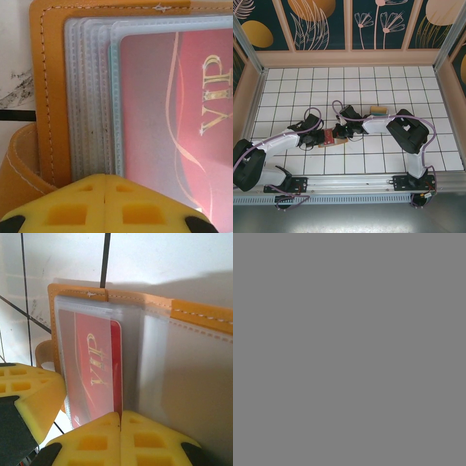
**Relative to the hand, does the card holder near (47, 65) fall on the left or right? Use a full sentence.**
The card holder near (47, 65) lies to the gripper's left.

**How far am I from the red card near (187, 124), measured at the fingertips? Measure in m. Round it. Use a full sentence.**
From the end effector fingertips to the red card near (187, 124) it is 0.04 m.

**In image space from the wrist cam, does the gripper go up or down toward the card holder near (47, 65)? Use a full sentence.**
To point right at the card holder near (47, 65), the image-frame shift for the gripper is up.

**The card holder near (47, 65) — depth? Measure in m. Round it. Use a full sentence.**
The camera's distance to the card holder near (47, 65) comes out to 0.08 m.

